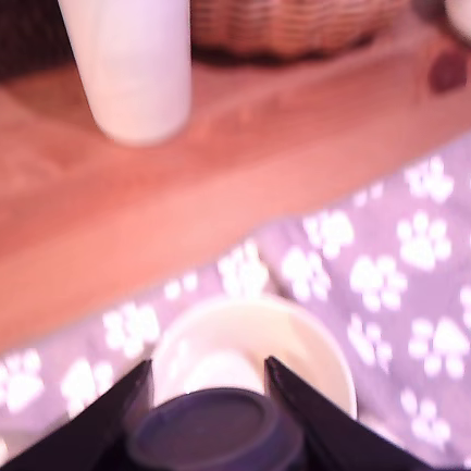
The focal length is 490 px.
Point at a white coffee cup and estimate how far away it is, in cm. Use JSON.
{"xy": [320, 354], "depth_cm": 21.3}
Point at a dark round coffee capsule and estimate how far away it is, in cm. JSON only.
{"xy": [211, 448], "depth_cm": 8.2}
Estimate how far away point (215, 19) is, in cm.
30.9
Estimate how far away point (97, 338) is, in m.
0.280
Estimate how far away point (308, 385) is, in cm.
11.2
